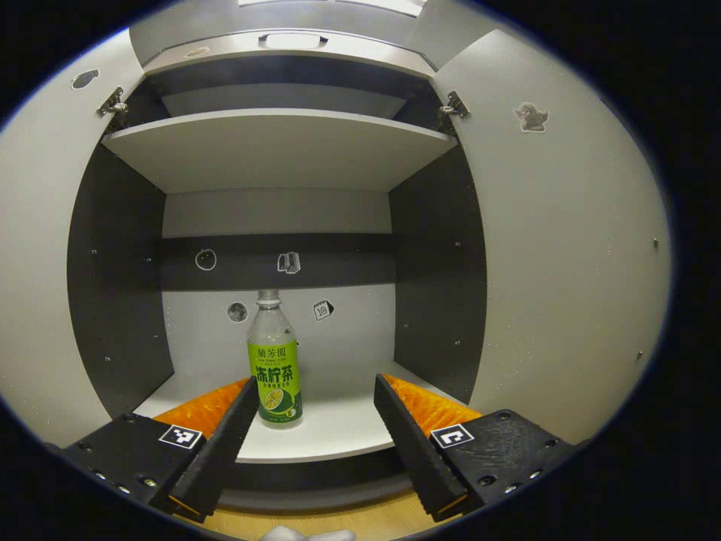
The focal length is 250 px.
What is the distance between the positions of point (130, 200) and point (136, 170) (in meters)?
0.062

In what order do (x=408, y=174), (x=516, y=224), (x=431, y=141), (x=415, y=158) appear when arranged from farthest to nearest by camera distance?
(x=408, y=174) > (x=415, y=158) > (x=431, y=141) > (x=516, y=224)

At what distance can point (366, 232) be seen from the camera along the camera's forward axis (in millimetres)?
488

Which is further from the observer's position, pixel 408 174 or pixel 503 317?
pixel 408 174

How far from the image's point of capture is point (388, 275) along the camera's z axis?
1.633 feet

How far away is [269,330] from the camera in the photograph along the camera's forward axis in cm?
23.8

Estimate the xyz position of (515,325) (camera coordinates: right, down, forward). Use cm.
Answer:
(16.9, 6.4, 21.2)

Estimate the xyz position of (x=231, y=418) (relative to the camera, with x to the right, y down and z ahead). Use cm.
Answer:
(-6.1, 8.6, 8.6)

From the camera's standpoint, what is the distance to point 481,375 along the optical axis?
0.248 meters

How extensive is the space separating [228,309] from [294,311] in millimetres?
123

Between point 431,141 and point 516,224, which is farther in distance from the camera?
point 431,141

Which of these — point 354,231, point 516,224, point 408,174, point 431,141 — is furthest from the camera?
point 354,231

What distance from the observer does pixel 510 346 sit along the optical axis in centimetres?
21.4

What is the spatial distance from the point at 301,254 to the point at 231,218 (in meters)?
0.158

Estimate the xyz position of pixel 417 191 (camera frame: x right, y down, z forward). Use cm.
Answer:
(10.7, -15.8, 40.3)

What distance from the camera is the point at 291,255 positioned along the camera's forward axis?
431 millimetres

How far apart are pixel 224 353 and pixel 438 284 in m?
0.405

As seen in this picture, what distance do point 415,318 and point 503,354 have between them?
0.216 meters

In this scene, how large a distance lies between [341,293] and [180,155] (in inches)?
15.45

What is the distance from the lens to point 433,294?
0.376 meters

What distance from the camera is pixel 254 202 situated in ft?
1.358

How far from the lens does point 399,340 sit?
48.0cm
